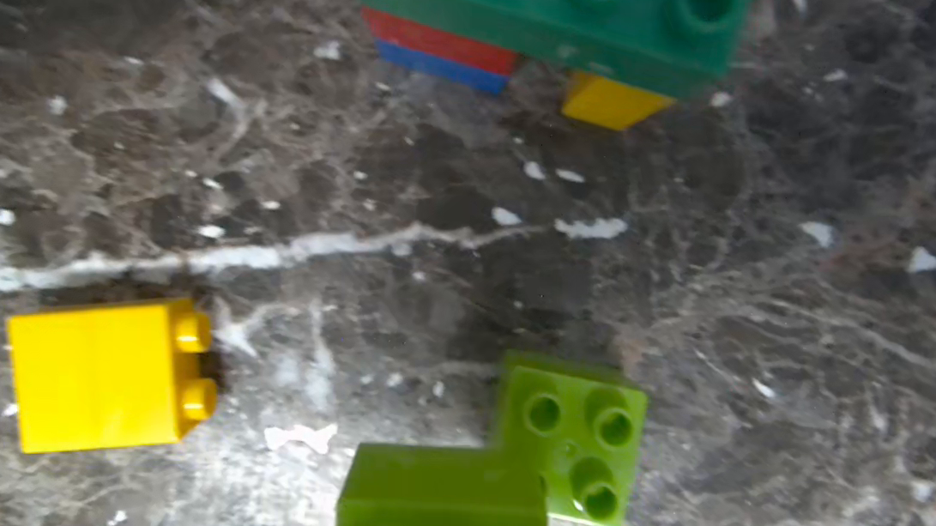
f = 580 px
width across the yellow brick seen at (x=108, y=377): 4.3 centimetres.
distant one of the green brick seen at (x=439, y=523), the yellow brick seen at (x=108, y=377): The yellow brick.
